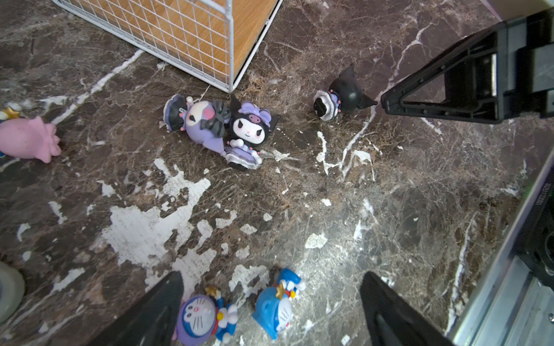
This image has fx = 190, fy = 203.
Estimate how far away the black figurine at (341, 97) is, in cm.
19.8
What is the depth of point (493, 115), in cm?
14.8
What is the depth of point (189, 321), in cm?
13.5
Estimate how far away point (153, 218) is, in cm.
17.0
